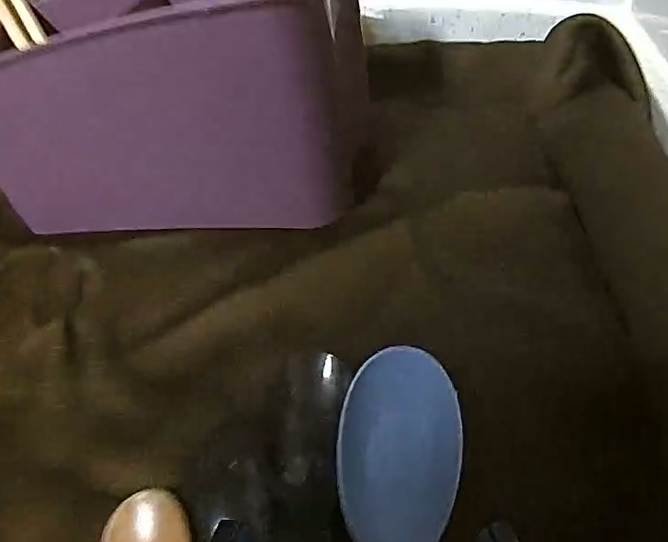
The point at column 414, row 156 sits 0.253 meters from the camera.
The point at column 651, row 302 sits 0.143 meters from the camera.
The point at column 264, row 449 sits 0.162 meters from the camera.
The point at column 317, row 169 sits 0.215 meters from the camera.
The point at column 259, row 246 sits 0.230 meters from the camera.
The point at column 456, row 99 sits 0.282 meters from the camera.
